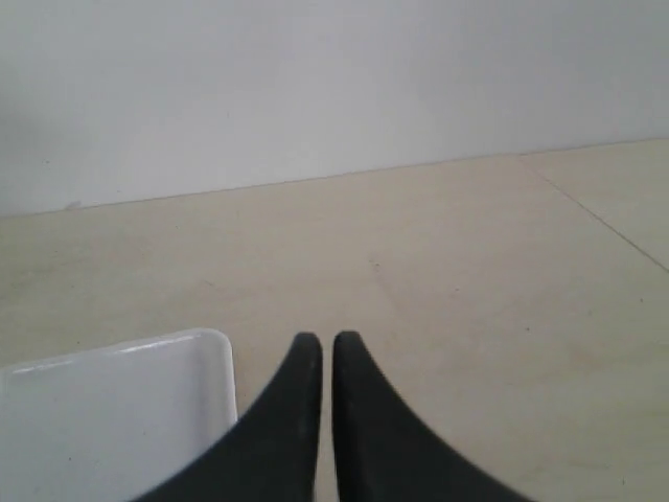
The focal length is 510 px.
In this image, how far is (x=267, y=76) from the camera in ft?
2.026

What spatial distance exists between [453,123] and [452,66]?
7.7cm

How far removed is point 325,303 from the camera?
1.500 feet

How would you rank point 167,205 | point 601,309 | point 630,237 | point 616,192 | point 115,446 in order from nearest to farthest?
point 115,446, point 601,309, point 630,237, point 616,192, point 167,205

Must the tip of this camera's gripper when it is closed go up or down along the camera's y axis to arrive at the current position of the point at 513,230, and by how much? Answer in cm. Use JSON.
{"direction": "up", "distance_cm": 3.0}

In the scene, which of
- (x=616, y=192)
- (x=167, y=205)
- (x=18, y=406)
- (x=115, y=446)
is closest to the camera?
(x=115, y=446)

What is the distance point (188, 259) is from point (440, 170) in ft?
1.169

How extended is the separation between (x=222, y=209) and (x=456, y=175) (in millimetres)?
310

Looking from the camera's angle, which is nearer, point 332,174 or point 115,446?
point 115,446

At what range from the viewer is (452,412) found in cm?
34.4

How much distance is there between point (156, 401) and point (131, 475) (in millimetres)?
58

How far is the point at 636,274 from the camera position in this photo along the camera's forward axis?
0.466 m

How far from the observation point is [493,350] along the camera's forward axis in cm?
39.2

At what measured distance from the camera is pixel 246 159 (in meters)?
0.670

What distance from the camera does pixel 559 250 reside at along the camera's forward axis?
50.8 centimetres

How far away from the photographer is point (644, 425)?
32.7cm

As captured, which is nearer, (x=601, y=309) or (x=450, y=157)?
(x=601, y=309)

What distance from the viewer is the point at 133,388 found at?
1.257 feet

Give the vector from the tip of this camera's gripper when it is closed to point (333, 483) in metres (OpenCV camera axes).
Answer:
(0.002, 0.119, 0.188)

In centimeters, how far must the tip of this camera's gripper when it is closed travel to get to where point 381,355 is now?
28.6

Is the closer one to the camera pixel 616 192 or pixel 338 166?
pixel 616 192

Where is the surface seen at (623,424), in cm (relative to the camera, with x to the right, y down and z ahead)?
(18.4, 12.3, 32.8)

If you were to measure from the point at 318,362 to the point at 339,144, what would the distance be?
0.596 meters

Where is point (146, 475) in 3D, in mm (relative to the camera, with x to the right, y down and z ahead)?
(-113, 151, 318)

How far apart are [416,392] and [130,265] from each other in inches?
13.09

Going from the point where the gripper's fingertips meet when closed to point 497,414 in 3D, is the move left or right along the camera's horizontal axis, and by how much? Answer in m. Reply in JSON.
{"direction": "right", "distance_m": 0.109}

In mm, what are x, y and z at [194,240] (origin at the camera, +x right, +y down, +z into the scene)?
(-154, 13, 578)
